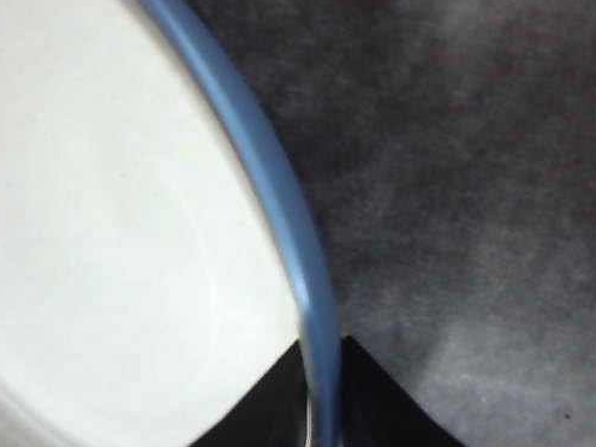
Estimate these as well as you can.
Query: What's the length of the vector from the surface at (458, 106) to the white plate at (85, 242)?
Result: 11.2 centimetres
Query: what is distance of the white plate at (85, 242) to the camera
Result: 16.2 centimetres
Query: Give me the direct distance from the surface at (355, 40) to the surface at (470, 119).
Result: 2.9 centimetres
Query: What's the z-distance of the surface at (137, 313) from the camera?
Result: 16.4 centimetres
Query: Check whether the distance from the camera to the surface at (326, 232) exceeds 6 centimetres. Answer yes or no.
Result: yes
Query: What's the straight distance from the surface at (326, 232) over to the surface at (137, 313)?
Result: 6.7 centimetres
Query: The surface at (437, 142) and the surface at (441, 297): distance?
Result: 3.7 centimetres
Query: What depth would a depth sensor at the camera report for the surface at (458, 106)?
Result: 10.6 centimetres
